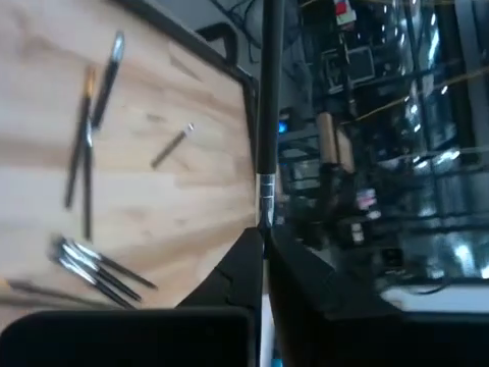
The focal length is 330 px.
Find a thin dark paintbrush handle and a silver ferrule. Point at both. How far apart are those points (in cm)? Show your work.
Thin dark paintbrush handle: at (108, 261), depth ≈ 36.7 cm
Silver ferrule: at (264, 178), depth ≈ 10.2 cm
Gap across the image ≈ 17.7 cm
Depth gap = 36.7 - 10.2 = 26.5 cm
Distance = √(gap across the image² + depth gap²) = √(17.7² + 26.5²) = 31.9 cm
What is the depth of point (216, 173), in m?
0.623
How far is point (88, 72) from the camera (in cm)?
37.7
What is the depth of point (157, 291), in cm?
43.2
